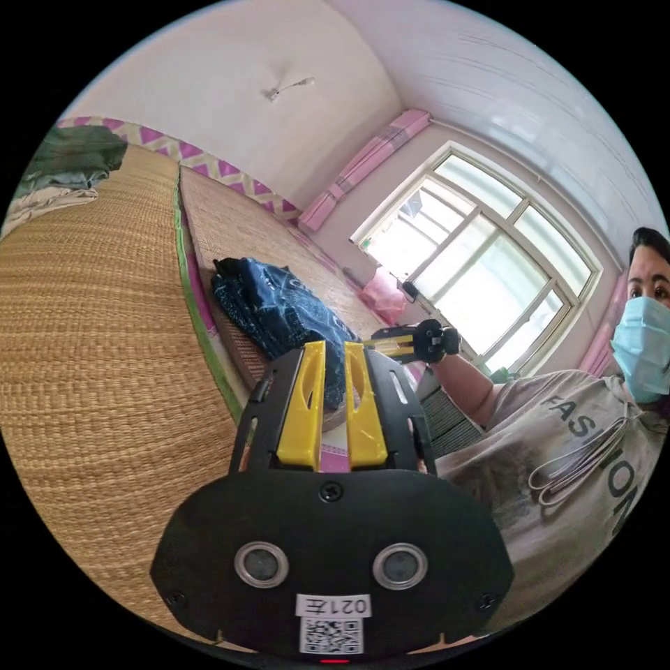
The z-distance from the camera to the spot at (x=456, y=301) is 1.7 m.
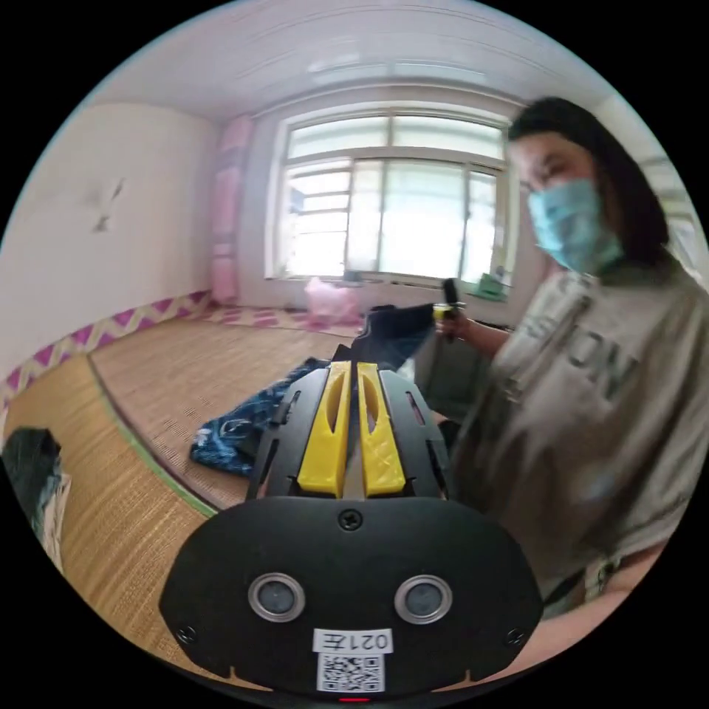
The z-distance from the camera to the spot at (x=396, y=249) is 1.7 m.
